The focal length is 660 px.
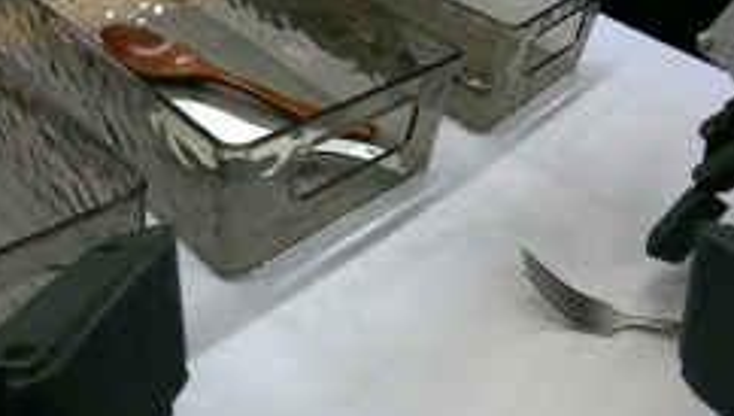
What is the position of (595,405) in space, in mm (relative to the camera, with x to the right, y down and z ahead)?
(98, 85, 279)

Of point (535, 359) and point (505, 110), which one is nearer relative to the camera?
point (535, 359)

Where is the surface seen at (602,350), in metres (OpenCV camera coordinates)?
(0.110, 0.066, 0.303)

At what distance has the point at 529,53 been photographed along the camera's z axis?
40.8 centimetres

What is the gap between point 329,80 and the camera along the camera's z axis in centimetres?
42.4

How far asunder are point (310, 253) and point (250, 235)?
0.042m

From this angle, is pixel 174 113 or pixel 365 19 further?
pixel 365 19

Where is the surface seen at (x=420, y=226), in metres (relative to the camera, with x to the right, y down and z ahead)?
(0.028, 0.010, 0.350)

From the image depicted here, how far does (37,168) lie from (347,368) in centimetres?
16.8

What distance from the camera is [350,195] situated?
0.335 metres

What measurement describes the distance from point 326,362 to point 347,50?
0.672 ft

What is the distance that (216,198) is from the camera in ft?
0.893

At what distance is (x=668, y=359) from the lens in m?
0.304

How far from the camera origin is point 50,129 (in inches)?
10.79

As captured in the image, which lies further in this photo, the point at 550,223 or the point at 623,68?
the point at 623,68

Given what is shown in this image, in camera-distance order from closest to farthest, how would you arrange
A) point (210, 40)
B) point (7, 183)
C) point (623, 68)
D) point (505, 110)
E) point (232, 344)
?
point (232, 344) < point (7, 183) < point (505, 110) < point (210, 40) < point (623, 68)

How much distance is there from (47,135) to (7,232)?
0.057m

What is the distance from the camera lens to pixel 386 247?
13.18 inches

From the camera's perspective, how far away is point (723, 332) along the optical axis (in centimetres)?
8.8

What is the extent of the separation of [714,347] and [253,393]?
202 millimetres

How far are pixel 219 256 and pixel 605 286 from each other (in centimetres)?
19.4

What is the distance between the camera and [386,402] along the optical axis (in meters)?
0.267

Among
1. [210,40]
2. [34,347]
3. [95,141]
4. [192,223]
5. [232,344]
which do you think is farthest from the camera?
[210,40]
